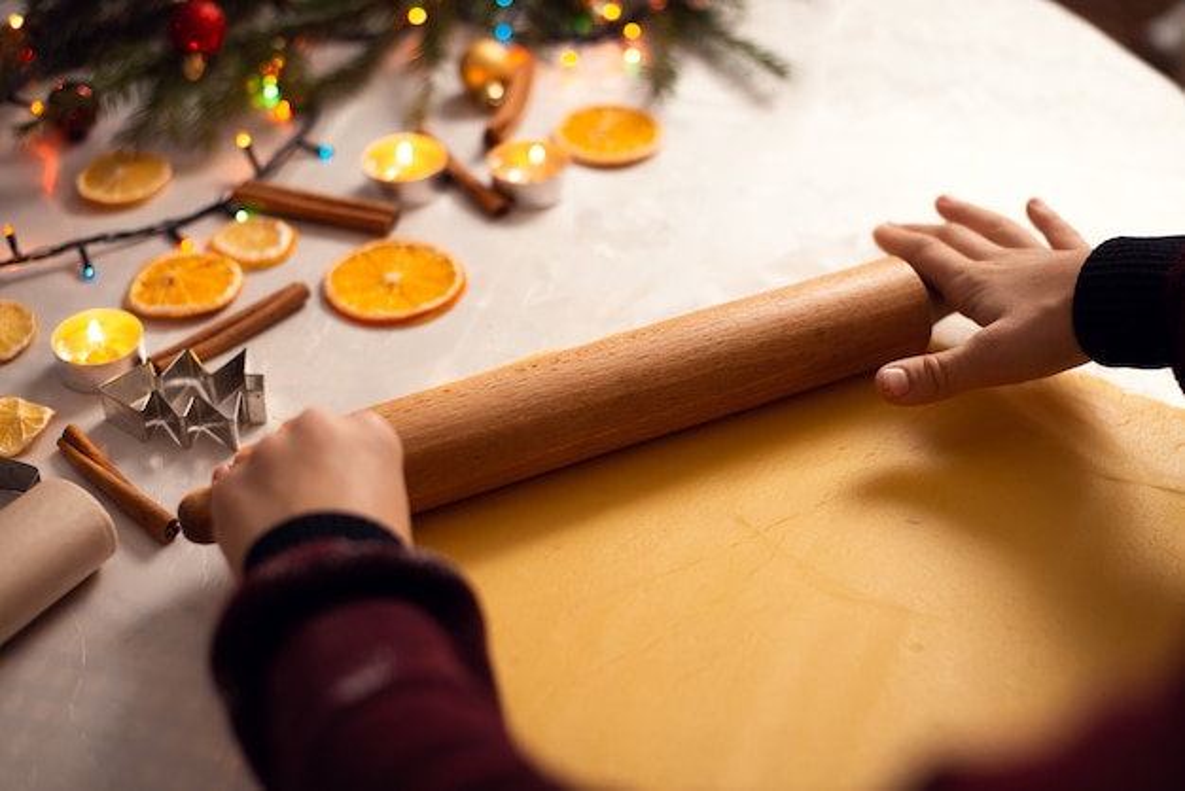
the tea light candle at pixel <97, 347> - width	40 mm
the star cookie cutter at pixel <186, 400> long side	65 mm
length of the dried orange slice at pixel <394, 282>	64 mm
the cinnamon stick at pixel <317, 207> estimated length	78 mm
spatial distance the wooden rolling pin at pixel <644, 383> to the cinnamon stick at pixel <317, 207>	223 mm
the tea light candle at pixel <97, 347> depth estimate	734 mm
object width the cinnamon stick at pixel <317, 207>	13 mm
